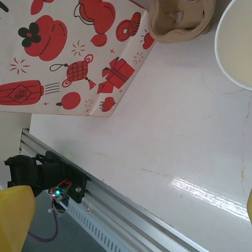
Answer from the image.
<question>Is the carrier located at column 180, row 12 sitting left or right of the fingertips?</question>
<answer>Easy: right.</answer>
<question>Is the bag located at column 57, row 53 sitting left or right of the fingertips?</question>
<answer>Easy: left.</answer>
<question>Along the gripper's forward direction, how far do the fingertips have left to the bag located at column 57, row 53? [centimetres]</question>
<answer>About 22.2 cm.</answer>
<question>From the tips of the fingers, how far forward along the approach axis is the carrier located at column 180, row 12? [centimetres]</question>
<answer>Roughly 31.1 cm ahead of the tips.</answer>
